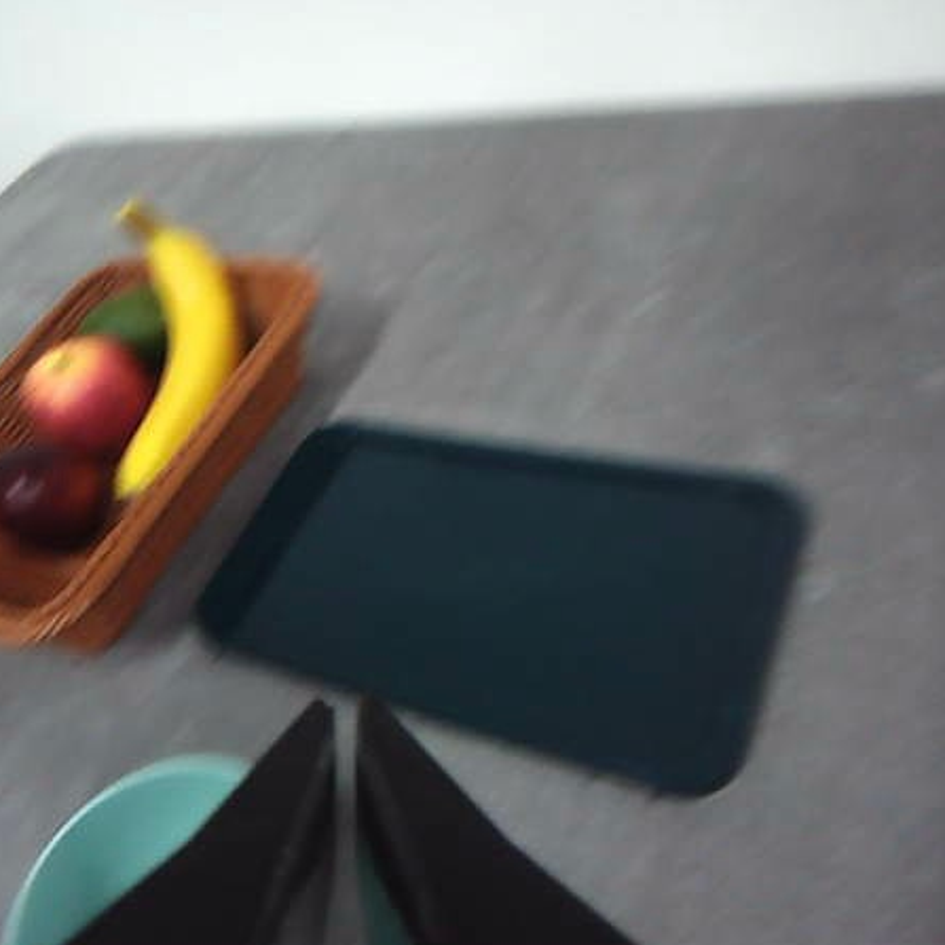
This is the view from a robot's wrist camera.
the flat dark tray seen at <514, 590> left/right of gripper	right
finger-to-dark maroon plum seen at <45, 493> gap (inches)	17
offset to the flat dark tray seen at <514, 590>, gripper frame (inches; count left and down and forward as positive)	[-3, 5, 12]
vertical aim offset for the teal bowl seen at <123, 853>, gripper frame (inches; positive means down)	8
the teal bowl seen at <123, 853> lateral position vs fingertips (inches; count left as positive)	3
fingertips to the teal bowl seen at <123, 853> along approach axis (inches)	8
